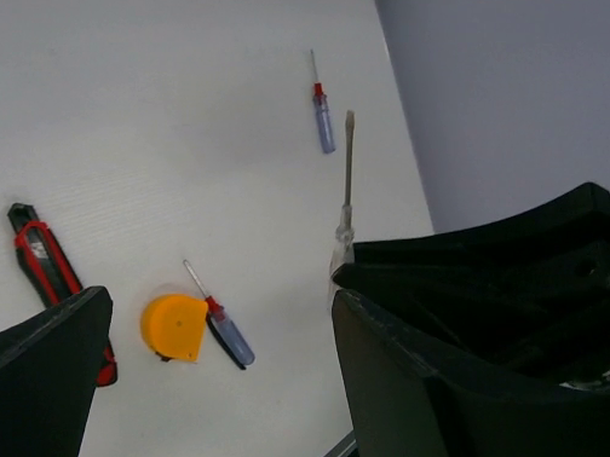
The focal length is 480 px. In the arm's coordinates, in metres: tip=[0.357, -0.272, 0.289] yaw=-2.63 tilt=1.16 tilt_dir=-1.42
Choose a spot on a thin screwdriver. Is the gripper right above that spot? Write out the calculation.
Thin screwdriver: pixel (226, 333)
Spot straight below the gripper: (12, 304)
Error right in the image ≈ 0.193 m
Error up in the image ≈ -0.024 m
Image right, in the arm's axes = (cos(yaw), sin(yaw)) = (cos(-2.63), sin(-2.63)) = (-0.872, -0.490)
Image up, in the arm's axes = (-sin(yaw), cos(yaw)) = (0.490, -0.872)
Move = error right × image right + error up × image up = 0.193 × (-0.872, -0.490) + (-0.024) × (0.490, -0.872) = (-0.180, -0.074) m
New position = tip + move = (0.357, -0.272) + (-0.180, -0.074) = (0.177, -0.346) m
Distance to move = √((-0.180)² + (-0.074)²) = 0.195 m
Lined up (within 0.02 m)? 0.195 ≥ 0.02, so no
